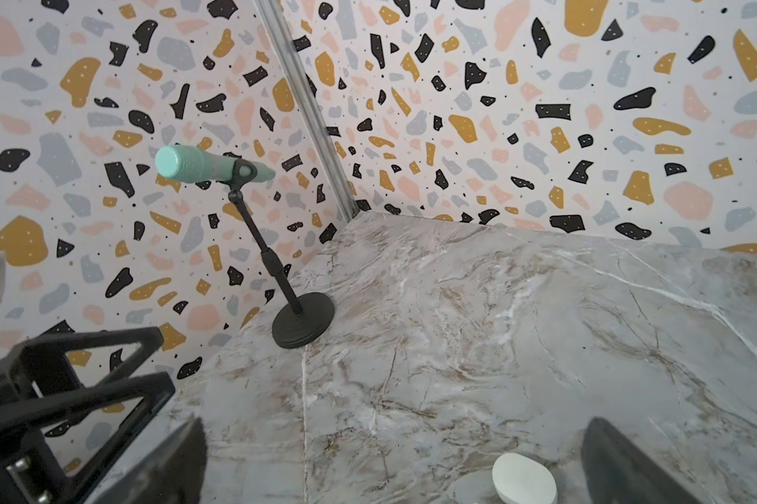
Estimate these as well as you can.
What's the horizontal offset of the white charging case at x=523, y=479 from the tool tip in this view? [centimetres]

12.6 cm to the right

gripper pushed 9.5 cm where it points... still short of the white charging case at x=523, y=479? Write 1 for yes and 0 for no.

1

